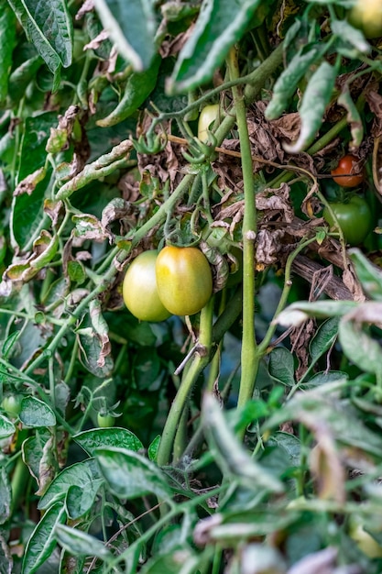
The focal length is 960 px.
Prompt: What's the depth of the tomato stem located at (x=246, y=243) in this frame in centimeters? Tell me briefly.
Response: That's 79.7 centimetres.

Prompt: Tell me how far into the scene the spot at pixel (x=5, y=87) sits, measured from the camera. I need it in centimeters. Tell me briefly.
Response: It's 102.1 centimetres away.

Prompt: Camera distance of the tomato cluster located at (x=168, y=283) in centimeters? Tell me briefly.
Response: Depth: 83.5 centimetres.

